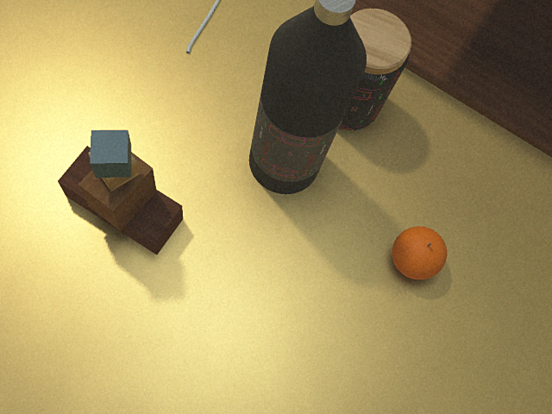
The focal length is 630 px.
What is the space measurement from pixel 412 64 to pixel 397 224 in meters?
0.22

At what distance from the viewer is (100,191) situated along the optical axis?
61.8cm

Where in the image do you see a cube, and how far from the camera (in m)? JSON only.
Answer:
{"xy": [110, 153], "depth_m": 0.561}

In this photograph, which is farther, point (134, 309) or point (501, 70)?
point (501, 70)

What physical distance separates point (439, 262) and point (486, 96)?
26.2 centimetres

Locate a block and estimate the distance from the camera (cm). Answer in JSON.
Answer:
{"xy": [121, 197], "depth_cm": 61.8}

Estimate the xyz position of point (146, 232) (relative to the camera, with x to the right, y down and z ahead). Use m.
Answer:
(-0.141, 0.028, 0.675)

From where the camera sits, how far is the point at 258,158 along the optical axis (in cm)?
71.0

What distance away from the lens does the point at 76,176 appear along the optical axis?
688 millimetres

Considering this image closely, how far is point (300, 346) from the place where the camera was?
2.296 ft

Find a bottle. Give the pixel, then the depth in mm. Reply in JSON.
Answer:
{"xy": [305, 94], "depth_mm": 542}

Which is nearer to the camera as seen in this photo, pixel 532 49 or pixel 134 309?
pixel 134 309

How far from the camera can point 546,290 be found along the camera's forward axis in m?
0.76

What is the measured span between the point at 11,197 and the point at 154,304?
210mm

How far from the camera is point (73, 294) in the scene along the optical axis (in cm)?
68.9

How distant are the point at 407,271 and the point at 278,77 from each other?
0.29 metres

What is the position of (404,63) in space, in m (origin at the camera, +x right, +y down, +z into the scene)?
(0.142, -0.158, 0.693)

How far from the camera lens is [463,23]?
865 mm

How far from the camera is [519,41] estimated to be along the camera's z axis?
86.6 cm

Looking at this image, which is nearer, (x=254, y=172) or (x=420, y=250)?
(x=420, y=250)
